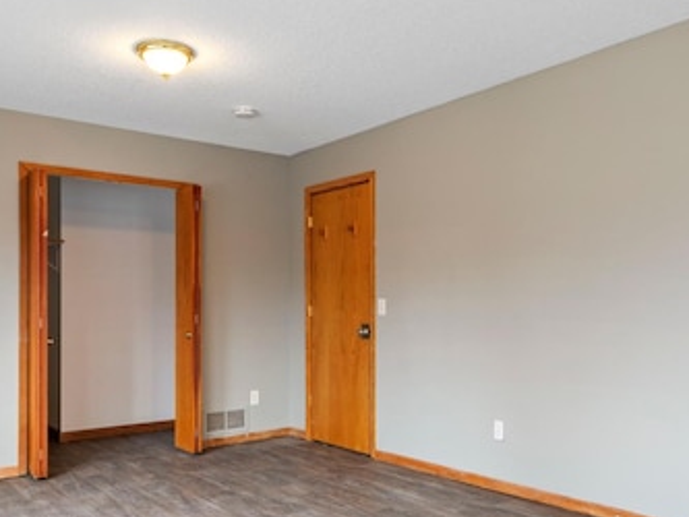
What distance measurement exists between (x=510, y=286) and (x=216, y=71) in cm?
216

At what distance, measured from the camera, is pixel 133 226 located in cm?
612

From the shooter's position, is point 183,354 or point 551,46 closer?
point 551,46

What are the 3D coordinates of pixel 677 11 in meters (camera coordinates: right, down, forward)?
(1.55, -1.14, 3.19)

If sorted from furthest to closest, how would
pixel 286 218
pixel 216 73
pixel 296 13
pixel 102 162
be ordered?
pixel 286 218
pixel 102 162
pixel 216 73
pixel 296 13

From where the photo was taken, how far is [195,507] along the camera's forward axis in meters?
3.67

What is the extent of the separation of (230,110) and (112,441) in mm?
2960

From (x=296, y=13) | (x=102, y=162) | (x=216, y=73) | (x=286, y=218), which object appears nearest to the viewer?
(x=296, y=13)

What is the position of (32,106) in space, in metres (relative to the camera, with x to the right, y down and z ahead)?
(-2.09, -1.00, 4.53)

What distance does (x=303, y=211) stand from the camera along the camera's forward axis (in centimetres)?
582

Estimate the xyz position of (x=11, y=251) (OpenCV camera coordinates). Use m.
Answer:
(-2.25, -0.04, 4.49)

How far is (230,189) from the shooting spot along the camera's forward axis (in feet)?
18.6

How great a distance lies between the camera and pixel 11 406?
441 cm

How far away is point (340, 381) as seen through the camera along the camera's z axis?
5300 millimetres

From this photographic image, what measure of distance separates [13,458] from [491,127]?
3825 millimetres

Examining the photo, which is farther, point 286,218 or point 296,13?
point 286,218

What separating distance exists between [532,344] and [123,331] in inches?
148

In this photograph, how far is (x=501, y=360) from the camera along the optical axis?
406 centimetres

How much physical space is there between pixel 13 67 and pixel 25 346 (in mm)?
1802

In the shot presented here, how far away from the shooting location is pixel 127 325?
5998 millimetres

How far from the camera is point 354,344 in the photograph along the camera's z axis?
5173 mm

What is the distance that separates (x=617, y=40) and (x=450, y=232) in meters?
1.52

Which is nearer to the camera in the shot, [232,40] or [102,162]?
[232,40]
